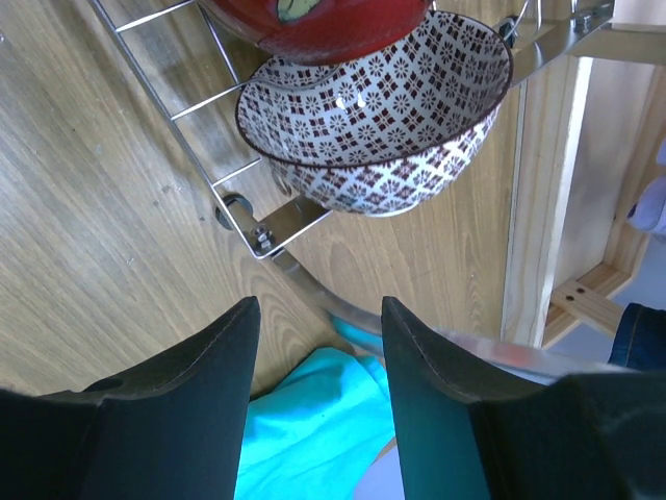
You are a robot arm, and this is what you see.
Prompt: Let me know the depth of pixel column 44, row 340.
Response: 245 millimetres

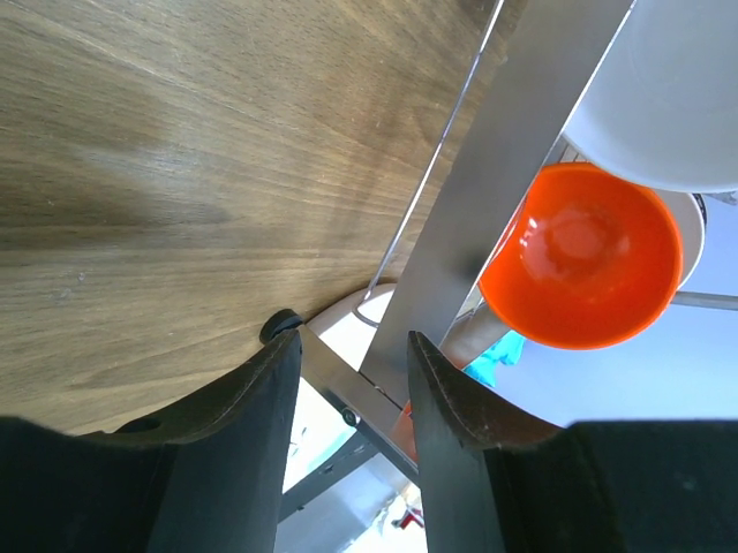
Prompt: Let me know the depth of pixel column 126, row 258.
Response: 144 millimetres

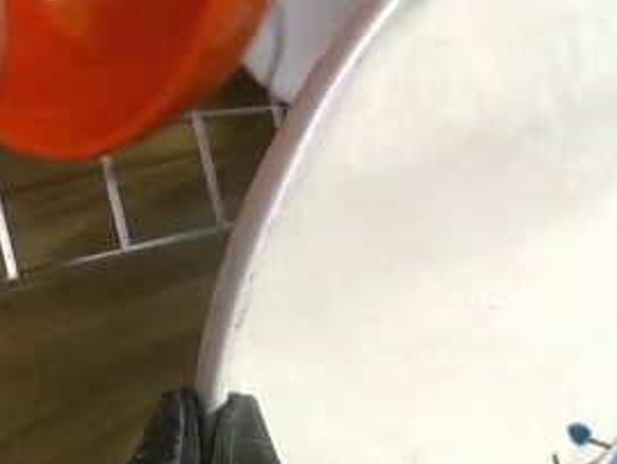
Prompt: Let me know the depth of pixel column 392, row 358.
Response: 175 millimetres

